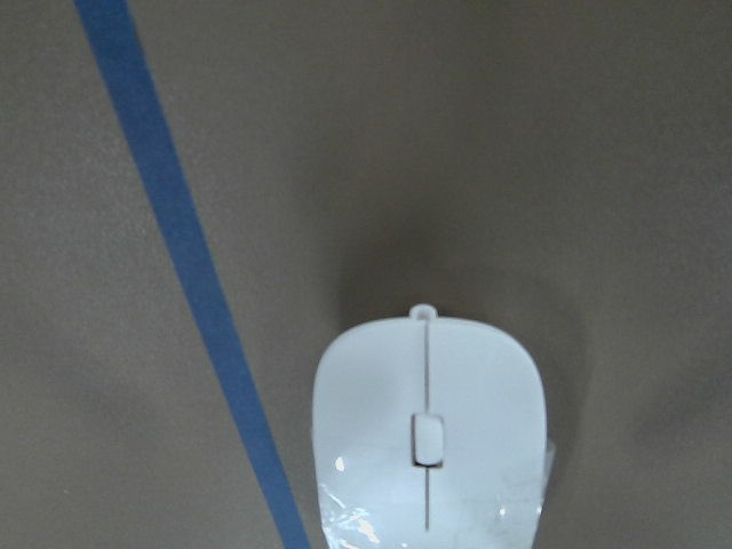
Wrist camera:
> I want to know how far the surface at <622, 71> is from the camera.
104 millimeters
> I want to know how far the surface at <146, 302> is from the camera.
141 millimeters
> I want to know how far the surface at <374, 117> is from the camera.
112 millimeters
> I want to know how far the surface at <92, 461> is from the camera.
179 millimeters
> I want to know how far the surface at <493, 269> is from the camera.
131 millimeters
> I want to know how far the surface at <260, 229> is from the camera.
128 millimeters
